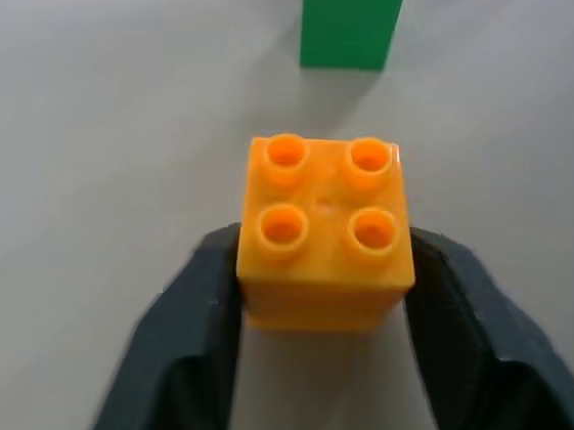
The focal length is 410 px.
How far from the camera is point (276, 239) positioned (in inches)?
3.07

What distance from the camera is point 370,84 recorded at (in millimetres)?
138

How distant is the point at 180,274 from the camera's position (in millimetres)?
73

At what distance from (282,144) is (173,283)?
3.5 cm

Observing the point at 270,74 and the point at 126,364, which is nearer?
the point at 126,364

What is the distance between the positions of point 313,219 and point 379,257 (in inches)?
0.60

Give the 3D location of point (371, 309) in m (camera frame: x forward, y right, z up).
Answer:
(0.086, 0.018, -0.020)

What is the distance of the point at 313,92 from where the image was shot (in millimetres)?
138

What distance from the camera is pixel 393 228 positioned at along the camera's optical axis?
7.4cm

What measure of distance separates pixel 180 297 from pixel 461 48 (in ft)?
0.43

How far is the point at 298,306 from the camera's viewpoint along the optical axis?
0.280 ft

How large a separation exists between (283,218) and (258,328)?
3.1cm

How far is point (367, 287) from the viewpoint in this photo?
0.242ft

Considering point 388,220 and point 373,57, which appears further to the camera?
point 373,57

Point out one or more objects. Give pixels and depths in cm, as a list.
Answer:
- orange cube [324,235]: 7.8 cm

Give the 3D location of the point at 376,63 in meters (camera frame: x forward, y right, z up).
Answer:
(0.139, 0.031, 0.052)

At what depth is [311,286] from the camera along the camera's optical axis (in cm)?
7.5

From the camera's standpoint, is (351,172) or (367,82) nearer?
(351,172)
